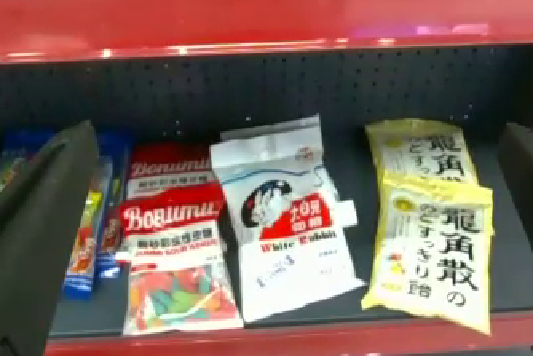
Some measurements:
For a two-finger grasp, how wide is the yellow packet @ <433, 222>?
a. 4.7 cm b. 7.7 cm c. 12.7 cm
c
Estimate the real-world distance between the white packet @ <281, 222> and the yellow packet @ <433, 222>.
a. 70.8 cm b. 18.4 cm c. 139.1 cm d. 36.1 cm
b
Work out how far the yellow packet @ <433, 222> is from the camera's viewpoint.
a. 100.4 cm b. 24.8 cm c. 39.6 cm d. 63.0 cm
d
